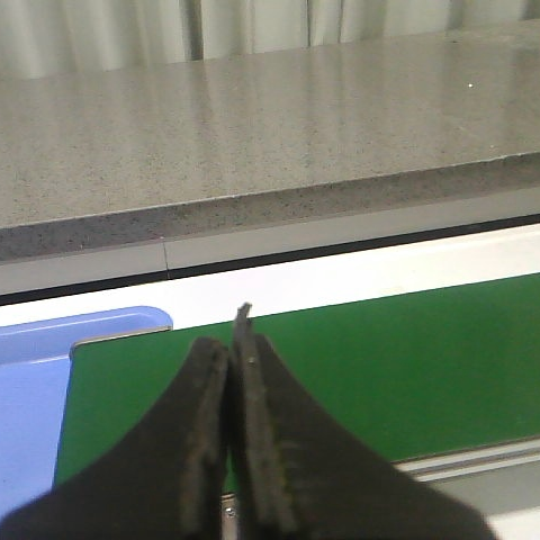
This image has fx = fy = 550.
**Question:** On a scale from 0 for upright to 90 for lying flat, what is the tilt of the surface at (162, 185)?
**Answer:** approx. 90 deg

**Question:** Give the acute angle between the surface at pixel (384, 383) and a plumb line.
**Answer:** approx. 89 deg

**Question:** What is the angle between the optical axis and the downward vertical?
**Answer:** approx. 55 deg

